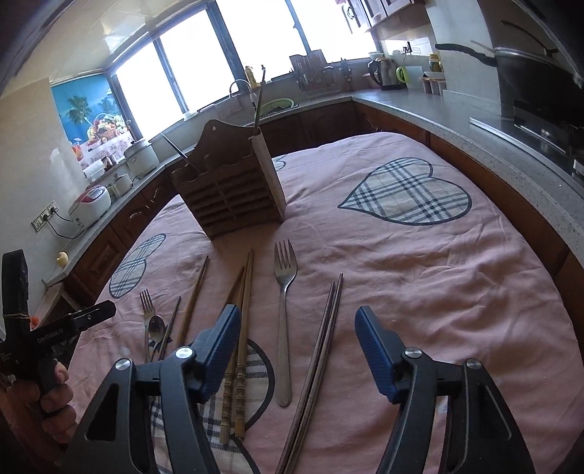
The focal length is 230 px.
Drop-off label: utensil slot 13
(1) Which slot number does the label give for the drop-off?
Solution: Slot 13
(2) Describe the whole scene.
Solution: A table with a pale pink cloth printed with checked hearts stands in a kitchen, with chopsticks and metal utensils laid out on it. A brown wooden holder with a few utensils in it sits toward the back of the table. Counters with kitchen items run along the walls, and bright windows are behind them.
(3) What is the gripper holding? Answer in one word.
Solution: Nothing
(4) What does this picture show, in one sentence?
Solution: It shows a gripper's fingers over a cloth-covered kitchen table with chopsticks, metal utensils and a brown wooden holder.
(5) I'd like the distance from the camera to the wooden utensil holder at [234, 197]. Report lengths in inches. Answer in a sentence.
Solution: The depth is 12.6 inches.
